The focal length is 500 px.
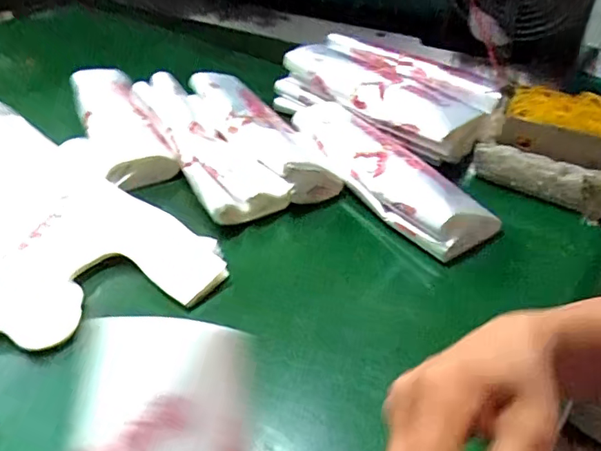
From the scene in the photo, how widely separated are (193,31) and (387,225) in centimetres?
71.4

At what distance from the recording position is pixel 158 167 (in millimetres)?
622

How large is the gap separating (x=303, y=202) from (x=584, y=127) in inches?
12.81

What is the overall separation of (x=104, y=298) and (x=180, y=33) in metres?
0.783

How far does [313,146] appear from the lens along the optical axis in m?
0.635

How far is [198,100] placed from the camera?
0.718m

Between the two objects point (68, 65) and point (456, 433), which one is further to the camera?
point (68, 65)

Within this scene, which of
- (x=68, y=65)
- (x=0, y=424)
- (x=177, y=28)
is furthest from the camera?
(x=68, y=65)

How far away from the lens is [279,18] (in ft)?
2.876

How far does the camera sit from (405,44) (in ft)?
2.482

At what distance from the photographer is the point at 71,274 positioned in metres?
0.492

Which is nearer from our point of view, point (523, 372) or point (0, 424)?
point (523, 372)

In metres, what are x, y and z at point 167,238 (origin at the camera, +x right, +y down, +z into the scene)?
(-0.140, 0.013, 0.526)

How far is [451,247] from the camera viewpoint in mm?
504

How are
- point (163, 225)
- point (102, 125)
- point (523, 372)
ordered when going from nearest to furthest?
point (523, 372) < point (163, 225) < point (102, 125)

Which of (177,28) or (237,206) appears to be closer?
(237,206)

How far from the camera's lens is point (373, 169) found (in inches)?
23.13

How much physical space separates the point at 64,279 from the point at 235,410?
307mm

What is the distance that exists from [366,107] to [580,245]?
0.314 meters

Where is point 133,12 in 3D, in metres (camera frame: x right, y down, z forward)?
(-0.379, -0.483, 1.132)

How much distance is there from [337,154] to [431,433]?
452 millimetres

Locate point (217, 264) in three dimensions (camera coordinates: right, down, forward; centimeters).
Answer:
(-8.1, 3.8, 48.8)

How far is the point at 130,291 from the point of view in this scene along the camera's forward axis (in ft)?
1.578
